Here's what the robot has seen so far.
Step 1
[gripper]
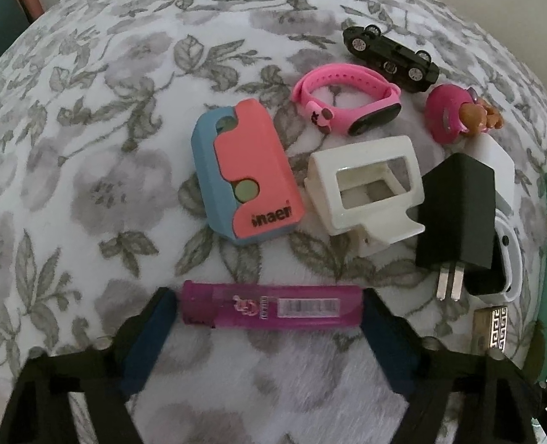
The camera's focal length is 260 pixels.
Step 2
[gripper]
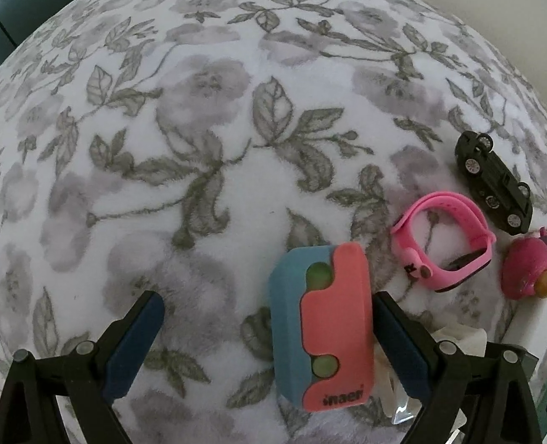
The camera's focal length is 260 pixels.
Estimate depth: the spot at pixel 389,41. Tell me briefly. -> I'd estimate 17.4 centimeters.
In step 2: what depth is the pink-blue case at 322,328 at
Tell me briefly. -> I'd estimate 9.4 centimeters.
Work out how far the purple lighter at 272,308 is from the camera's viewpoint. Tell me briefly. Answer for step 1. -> Roughly 10.5 centimeters from the viewpoint.
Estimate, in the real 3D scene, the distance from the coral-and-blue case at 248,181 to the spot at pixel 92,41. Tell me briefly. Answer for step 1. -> Around 25.9 centimeters.
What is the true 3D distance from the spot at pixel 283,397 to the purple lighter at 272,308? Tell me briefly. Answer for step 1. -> Estimated: 4.9 centimeters.
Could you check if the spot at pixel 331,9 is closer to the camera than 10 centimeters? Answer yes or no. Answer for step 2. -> no
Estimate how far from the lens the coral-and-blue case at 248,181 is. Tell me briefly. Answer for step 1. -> 11.2 centimeters from the camera.
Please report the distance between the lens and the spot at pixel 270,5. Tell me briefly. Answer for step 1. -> Looks like 18.4 centimeters.
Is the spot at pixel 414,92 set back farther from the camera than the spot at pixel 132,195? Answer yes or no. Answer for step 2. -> yes
